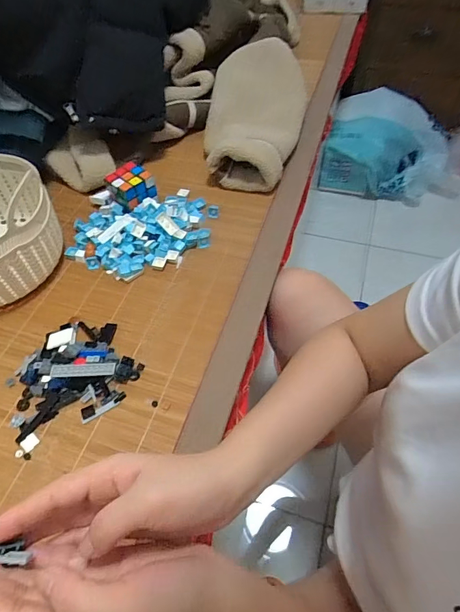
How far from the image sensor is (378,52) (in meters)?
1.30

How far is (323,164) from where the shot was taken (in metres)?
1.32

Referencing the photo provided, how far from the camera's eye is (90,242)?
0.63m

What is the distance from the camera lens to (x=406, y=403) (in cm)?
31.3

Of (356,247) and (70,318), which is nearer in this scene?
(70,318)

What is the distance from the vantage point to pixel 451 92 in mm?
1507

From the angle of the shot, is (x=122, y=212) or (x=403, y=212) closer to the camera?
(x=122, y=212)

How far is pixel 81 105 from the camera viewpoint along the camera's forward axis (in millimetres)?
656

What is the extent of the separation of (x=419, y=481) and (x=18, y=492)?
393 millimetres

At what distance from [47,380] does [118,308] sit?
0.13m

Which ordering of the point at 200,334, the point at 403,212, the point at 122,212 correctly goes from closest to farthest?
1. the point at 200,334
2. the point at 122,212
3. the point at 403,212

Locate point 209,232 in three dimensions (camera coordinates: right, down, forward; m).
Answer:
(-0.034, -0.120, 0.641)

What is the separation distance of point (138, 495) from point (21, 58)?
0.66 metres

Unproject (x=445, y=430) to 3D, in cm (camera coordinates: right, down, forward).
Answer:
(15.1, 8.8, 28.1)

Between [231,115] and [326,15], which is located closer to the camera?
[231,115]

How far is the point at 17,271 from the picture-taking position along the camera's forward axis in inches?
20.89

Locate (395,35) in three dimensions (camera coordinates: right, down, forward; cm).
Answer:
(53.6, -88.0, 127.7)

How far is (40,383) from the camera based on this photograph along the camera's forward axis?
49.2cm

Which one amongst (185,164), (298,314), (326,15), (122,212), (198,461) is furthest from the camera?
(326,15)

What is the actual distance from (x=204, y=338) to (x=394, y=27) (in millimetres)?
1305

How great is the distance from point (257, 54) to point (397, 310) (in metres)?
0.71

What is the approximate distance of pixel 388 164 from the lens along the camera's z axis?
1.38 metres

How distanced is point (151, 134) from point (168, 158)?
2.07 inches
